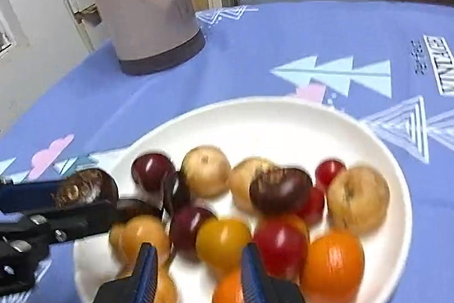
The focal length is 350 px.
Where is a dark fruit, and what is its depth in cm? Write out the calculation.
Pixel: (150, 170)
Edges: (139, 186), (162, 153)
Span in pixels = sqrt((162 - 139)^2 + (186 - 153)^2) = 40 px
True span: about 3.4 cm
Distance from the camera = focal length * true span / span in pixels = 350 * 3.4 / 40 = 29.8 cm
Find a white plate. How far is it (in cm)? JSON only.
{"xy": [290, 131], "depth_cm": 31.4}
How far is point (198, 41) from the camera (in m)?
0.558
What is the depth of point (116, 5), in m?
0.481
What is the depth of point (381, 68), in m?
0.383
